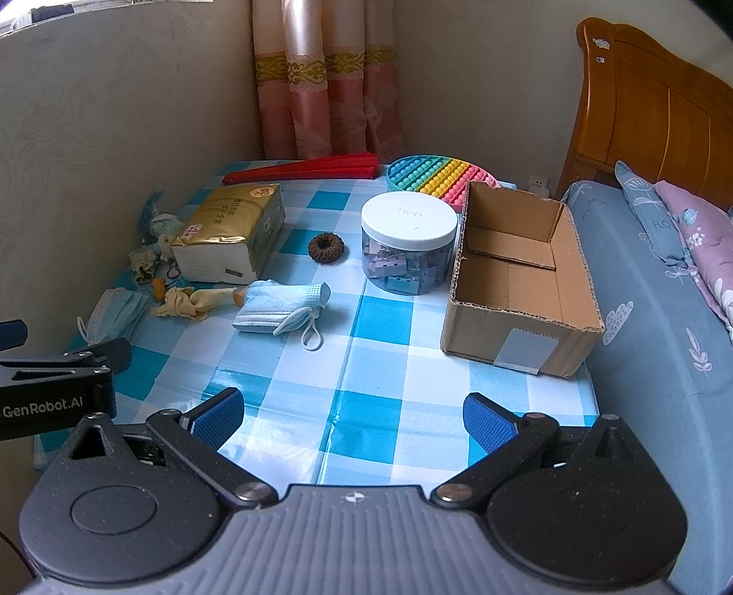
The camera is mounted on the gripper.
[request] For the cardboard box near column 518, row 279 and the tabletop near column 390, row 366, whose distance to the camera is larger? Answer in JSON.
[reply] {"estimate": "cardboard box"}
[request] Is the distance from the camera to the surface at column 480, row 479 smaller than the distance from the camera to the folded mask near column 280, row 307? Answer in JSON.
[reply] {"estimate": true}
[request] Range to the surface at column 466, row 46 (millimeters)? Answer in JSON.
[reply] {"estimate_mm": 844}
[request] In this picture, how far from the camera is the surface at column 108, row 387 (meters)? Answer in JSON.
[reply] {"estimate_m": 0.099}
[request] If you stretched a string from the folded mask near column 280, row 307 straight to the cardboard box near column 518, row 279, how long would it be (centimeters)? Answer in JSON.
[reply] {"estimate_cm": 26.6}
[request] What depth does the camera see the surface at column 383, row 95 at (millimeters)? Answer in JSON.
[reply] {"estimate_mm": 879}
